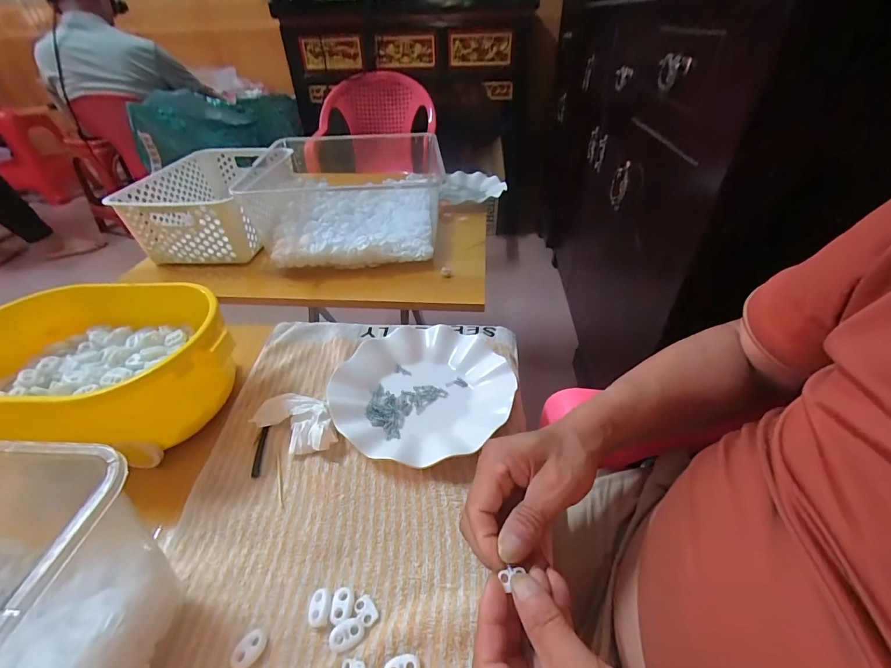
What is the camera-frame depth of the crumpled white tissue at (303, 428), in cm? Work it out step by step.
Opposite edges: (251, 421), (331, 421)
True size parallel to the image plane ≈ 7.8 cm
Size in pixels = 331 - 251 = 80 px
Focal length ≈ 390 px
Depth = focal length · true size / size in pixels = 390 · 7.8 / 80 = 38.0 cm
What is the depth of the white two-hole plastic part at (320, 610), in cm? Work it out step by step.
Opposite edges: (321, 588), (317, 628)
True size parallel to the image plane ≈ 2.8 cm
Size in pixels = √((321 - 317)² + (628 - 588)²) = 40 px
Depth = focal length · true size / size in pixels = 390 · 2.8 / 40 = 27.3 cm
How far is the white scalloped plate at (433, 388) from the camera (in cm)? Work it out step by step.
Opposite edges: (326, 389), (517, 389)
True size parallel to the image plane ≈ 20.2 cm
Size in pixels = 517 - 326 = 191 px
Depth = focal length · true size / size in pixels = 390 · 20.2 / 191 = 41.2 cm
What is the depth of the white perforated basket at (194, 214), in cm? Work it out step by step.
Opposite edges: (102, 202), (265, 149)
True size parallel to the image plane ≈ 31.7 cm
Size in pixels = √((265 - 102)² + (202 - 149)²) = 171 px
Depth = focal length · true size / size in pixels = 390 · 31.7 / 171 = 72.3 cm
